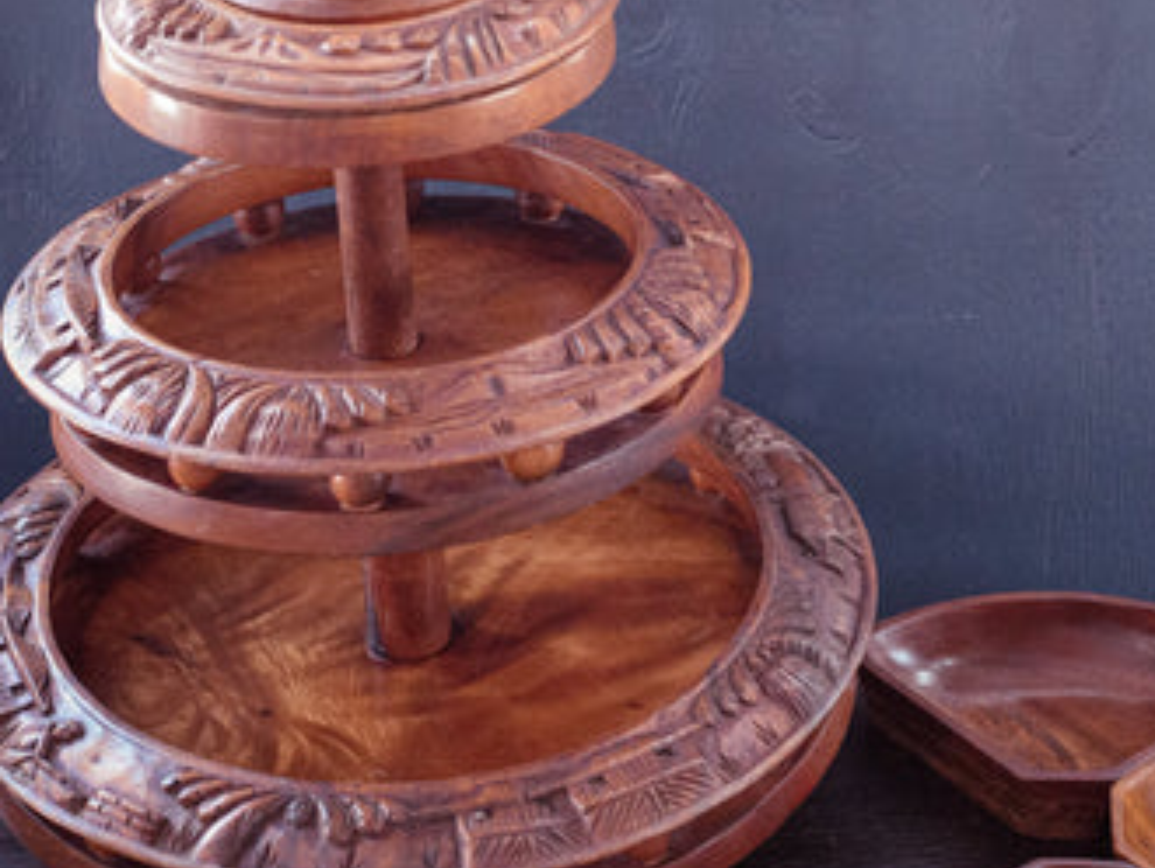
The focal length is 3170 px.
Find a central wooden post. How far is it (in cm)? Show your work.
Position in the image: (386, 337)
Edges: (365, 169), (407, 659)
Size in pixels = sqrt((407 - 365)^2 + (659 - 169)^2) = 492 px
True size: about 17.5 cm
Distance from the camera = focal length * true size / size in pixels = 3170 * 17.5 / 492 = 112.8 cm
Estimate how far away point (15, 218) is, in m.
1.41
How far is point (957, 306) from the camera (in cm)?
144.6
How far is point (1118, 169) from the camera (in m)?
1.42
